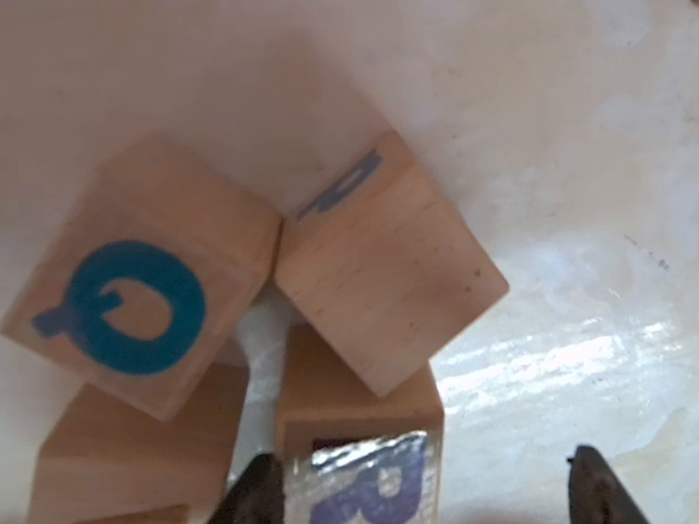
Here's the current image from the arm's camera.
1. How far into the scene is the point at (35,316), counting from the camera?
About 0.095 m.
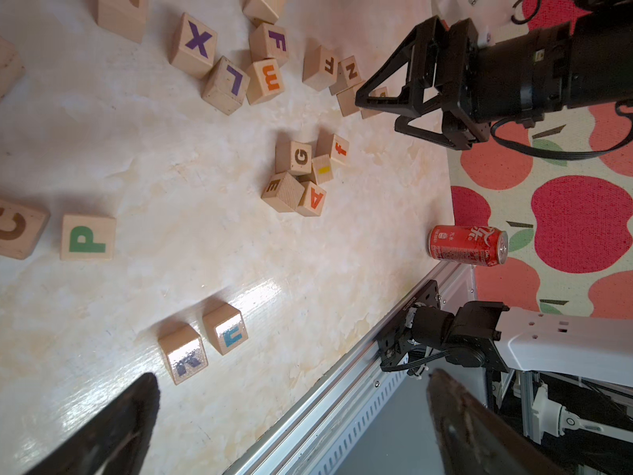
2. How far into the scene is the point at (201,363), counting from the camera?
About 0.222 m.
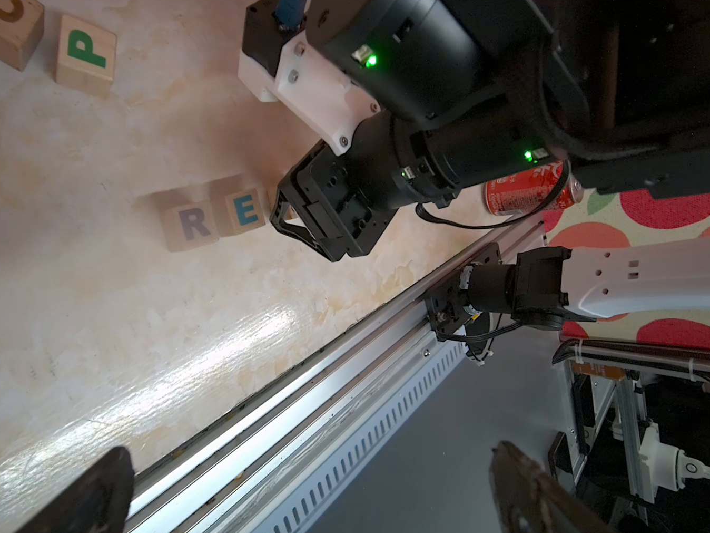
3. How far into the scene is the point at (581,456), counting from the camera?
About 0.867 m.
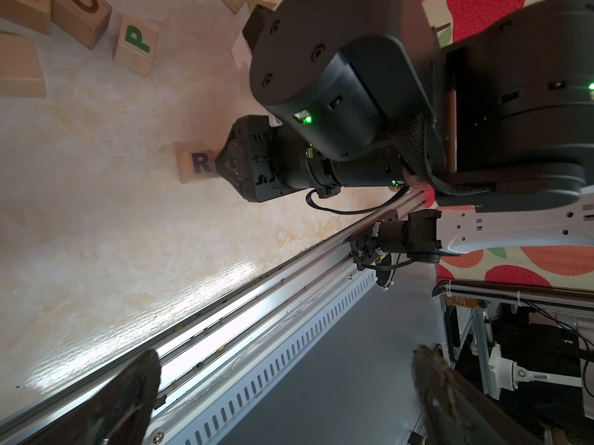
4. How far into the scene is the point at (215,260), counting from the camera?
About 0.291 m.
